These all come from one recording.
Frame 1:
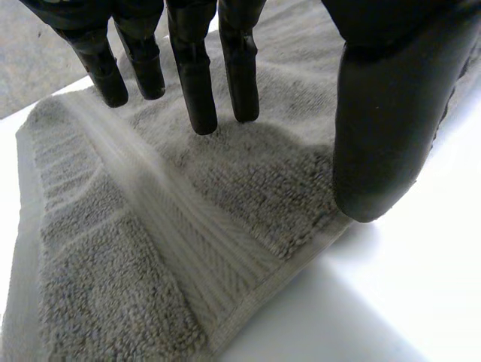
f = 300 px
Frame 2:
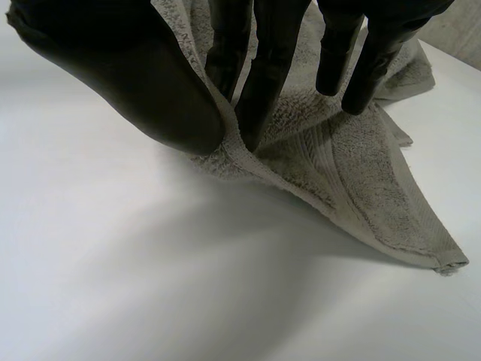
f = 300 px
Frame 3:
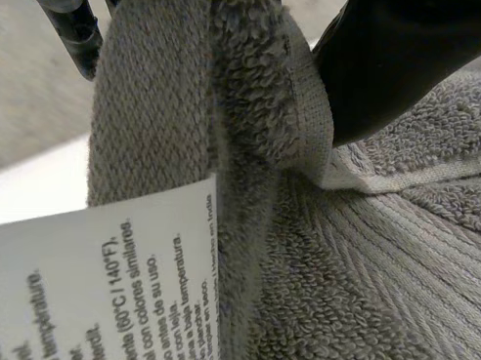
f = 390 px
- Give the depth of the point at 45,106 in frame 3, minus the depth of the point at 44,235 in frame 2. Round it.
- 29 centimeters
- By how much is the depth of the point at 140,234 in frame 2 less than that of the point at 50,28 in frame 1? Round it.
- 35 centimeters
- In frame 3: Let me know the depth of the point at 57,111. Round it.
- 51 centimeters
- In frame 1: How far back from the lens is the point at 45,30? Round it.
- 57 centimeters
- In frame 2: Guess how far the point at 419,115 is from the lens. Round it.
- 38 centimeters
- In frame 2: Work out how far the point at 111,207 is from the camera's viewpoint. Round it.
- 23 centimeters
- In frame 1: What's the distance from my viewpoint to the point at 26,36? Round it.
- 56 centimeters
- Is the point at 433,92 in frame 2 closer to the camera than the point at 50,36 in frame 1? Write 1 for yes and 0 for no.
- 1
